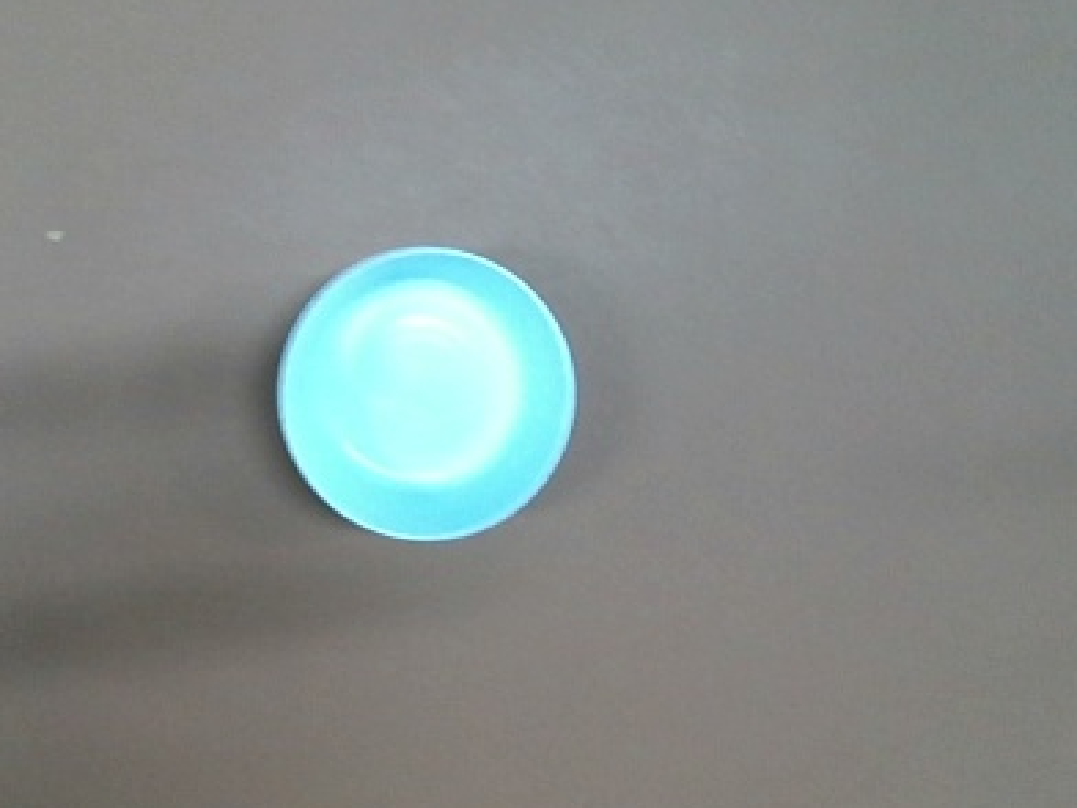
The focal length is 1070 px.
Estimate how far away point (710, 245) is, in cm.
46.9
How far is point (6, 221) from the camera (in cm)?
44.9
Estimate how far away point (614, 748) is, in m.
0.514
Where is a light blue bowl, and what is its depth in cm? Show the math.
Position in the image: (429, 391)
Edge pixels: (278, 394), (575, 394)
Size in pixels = 575 - 278 = 297 px
Real size ≈ 12.4 cm
Depth = focal length · real size / size in pixels = 1070 · 12.4 / 297 = 44.7 cm
